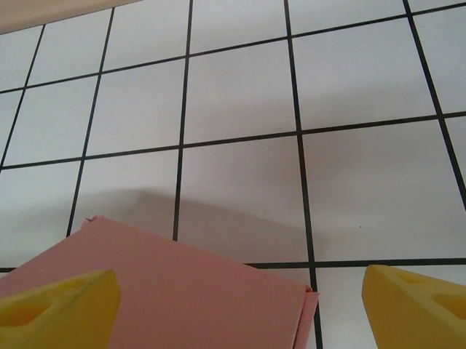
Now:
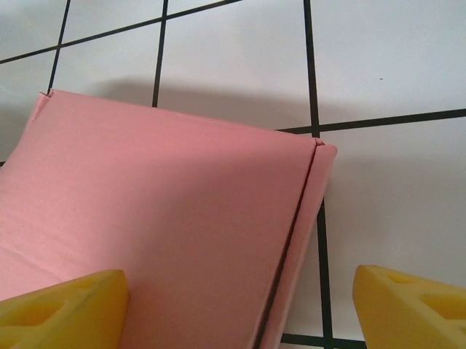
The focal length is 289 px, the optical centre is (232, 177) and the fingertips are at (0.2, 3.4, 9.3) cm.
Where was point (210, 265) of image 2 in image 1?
out of view
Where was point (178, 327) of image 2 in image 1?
out of view
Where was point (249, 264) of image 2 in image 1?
out of view
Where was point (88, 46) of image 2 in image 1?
[113, 160]
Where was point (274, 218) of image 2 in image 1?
out of view
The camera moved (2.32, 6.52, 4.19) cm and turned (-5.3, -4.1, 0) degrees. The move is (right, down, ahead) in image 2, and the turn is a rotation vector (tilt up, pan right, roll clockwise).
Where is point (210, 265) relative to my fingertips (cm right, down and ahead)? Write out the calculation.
Match in image 1: out of view, so can't triangulate
Depth: about 9.6 cm
Right of the camera = (x - centre x) * depth / focal length = (210 - 232) * 9.6 / 289 = -0.7 cm
Down from the camera = (y - centre y) * depth / focal length = (265 - 177) * 9.6 / 289 = 2.9 cm
From the fingertips = (right, down, depth) - fingertips = (-0.7, 2.9, 9.6) - (0.2, 3.4, 9.3) = (-0.9, -0.5, 0.3) cm
Between the fingers? yes
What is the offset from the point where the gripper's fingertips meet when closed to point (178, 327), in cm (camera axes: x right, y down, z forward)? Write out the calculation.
Match in image 1: out of view, so can't triangulate
Depth: about 9.0 cm
Right of the camera = (x - centre x) * depth / focal length = (178 - 232) * 9.0 / 289 = -1.7 cm
Down from the camera = (y - centre y) * depth / focal length = (327 - 177) * 9.0 / 289 = 4.7 cm
From the fingertips = (right, down, depth) - fingertips = (-1.7, 4.7, 9.0) - (0.2, 3.4, 9.3) = (-1.9, 1.3, -0.3) cm
Between the fingers? yes
